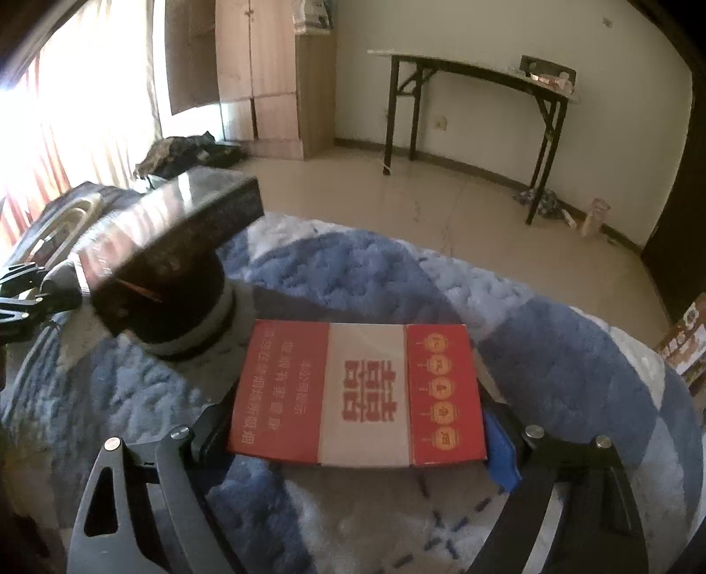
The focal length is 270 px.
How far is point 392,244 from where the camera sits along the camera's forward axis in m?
0.17

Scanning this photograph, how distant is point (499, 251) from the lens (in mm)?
1013

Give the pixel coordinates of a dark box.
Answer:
[177,230]

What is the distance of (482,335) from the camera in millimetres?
130

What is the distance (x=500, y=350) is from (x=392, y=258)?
0.274 feet

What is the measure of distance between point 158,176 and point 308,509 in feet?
6.43

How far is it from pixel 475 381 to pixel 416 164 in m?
1.75

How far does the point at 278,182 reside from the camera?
135.8cm

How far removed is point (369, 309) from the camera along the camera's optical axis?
5.63 inches

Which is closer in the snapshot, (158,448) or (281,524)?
(158,448)

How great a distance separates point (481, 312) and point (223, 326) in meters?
0.14

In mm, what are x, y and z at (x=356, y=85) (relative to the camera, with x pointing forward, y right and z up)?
(1431, -23, 1424)

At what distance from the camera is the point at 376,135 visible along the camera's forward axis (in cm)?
165.2

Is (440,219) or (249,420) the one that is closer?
(249,420)

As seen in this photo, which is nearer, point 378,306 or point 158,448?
point 158,448

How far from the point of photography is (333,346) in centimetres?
9.7

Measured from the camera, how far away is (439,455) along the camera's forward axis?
0.07 m

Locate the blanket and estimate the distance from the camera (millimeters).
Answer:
(353,274), 159 millimeters

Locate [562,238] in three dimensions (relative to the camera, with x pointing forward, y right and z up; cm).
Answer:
(112.2, 106.4, 31.4)
